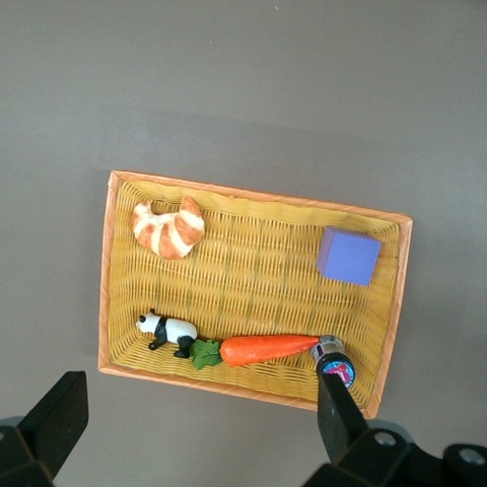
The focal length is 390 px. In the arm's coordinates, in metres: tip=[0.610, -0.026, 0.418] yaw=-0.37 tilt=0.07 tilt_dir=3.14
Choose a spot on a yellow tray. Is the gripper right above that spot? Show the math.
Yellow tray: at (106, 274)
Spot straight below the gripper: (240, 257)
Error right in the picture ~ -0.180 m
Error up in the picture ~ -0.013 m
Picture right, in the arm's axes = (cos(yaw), sin(yaw)) = (cos(-0.37), sin(-0.37)) = (0.932, -0.362)
Picture up, in the arm's axes = (-sin(yaw), cos(yaw)) = (0.362, 0.932)
Move = error right * picture right + error up * picture up = -0.180 * (0.932, -0.362) + (-0.013) * (0.362, 0.932) = (-0.172, 0.053) m
Goal = tip + move = (0.610, -0.026) + (-0.172, 0.053) = (0.438, 0.027) m
Length of the move = sqrt((-0.172)**2 + 0.053**2) = 0.180 m
Lined up (within 0.02 m)? 0.180 >= 0.02, so no
